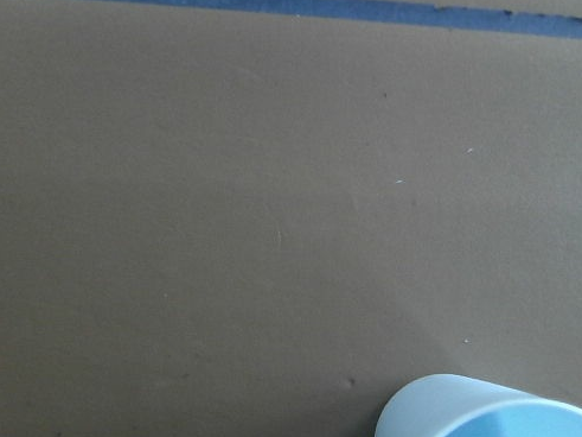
- how far away is pixel (377, 118) from the camera in this shot
Report lengths in inches. Roughly is fine. Tell me briefly.
- Measured from the camera, pixel (377, 118) is 9 inches away.
- If you measured straight from pixel (142, 432) to pixel (286, 114) with a ruler, what would you get in inches? Roughly is fine. Tell me briefly.
- Measured point to point, pixel (142, 432) and pixel (286, 114) are 6 inches apart.
- how far is it pixel (360, 184) to pixel (108, 361)
Report lengths in inches. Roughly is fine. Tell me briefly.
- As the crow flies, pixel (360, 184) to pixel (108, 361) is 5 inches.
- For this image, is pixel (167, 279) less than 4 inches away from the camera? Reply YES or NO.
- NO.
